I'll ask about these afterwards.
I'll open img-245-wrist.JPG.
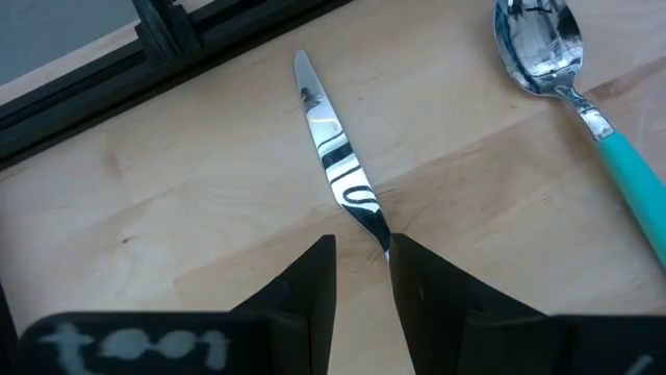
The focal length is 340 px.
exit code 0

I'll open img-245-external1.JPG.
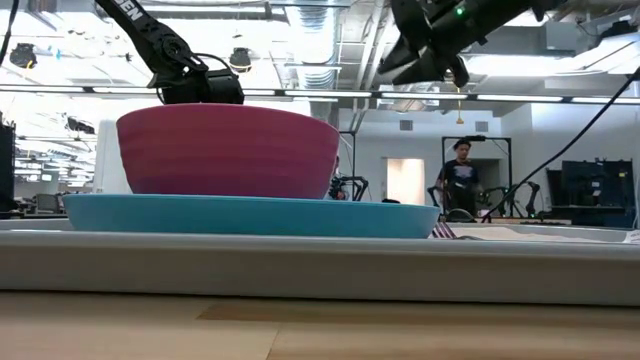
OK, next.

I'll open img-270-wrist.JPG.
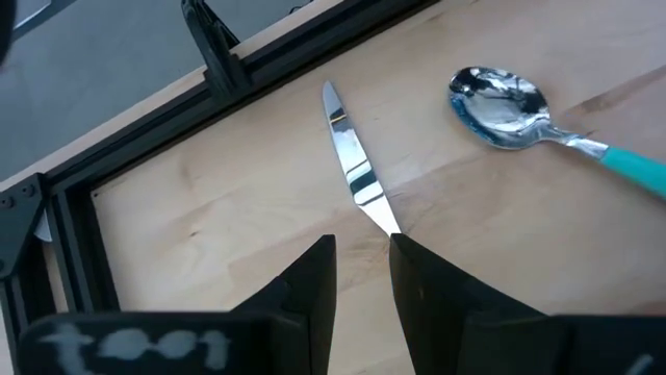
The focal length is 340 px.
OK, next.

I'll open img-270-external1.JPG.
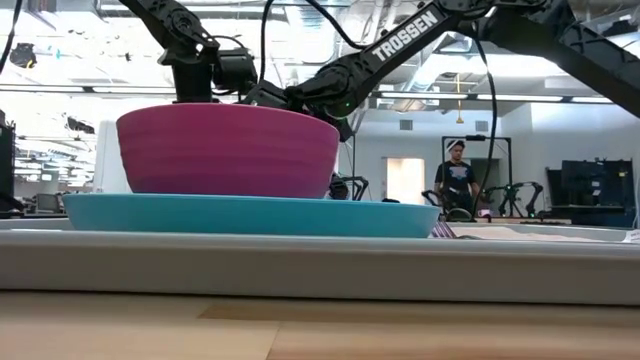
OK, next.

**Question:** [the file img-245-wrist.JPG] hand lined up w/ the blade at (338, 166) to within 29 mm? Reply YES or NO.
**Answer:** YES.

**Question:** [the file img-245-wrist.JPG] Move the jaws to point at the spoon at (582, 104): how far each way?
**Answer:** Right: 106 mm; up: 40 mm.

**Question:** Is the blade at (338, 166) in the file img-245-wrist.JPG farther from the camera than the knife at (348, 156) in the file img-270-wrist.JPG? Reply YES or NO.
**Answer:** NO.

